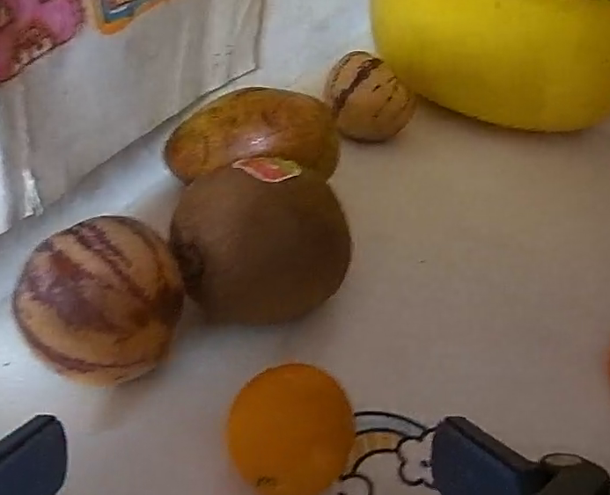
The spot at (98, 170) to the spot at (490, 261), how far in centimetres? Digits only.

16.4

What is the distance between the camera and the spot at (205, 96) in centimetres? Digits only.

30.3

Has the spot at (98, 170) got more than 40 cm of space between it and the camera?

No.

camera to the spot at (279, 433) distance pls
Answer in centimetres. Digits only.

15.4

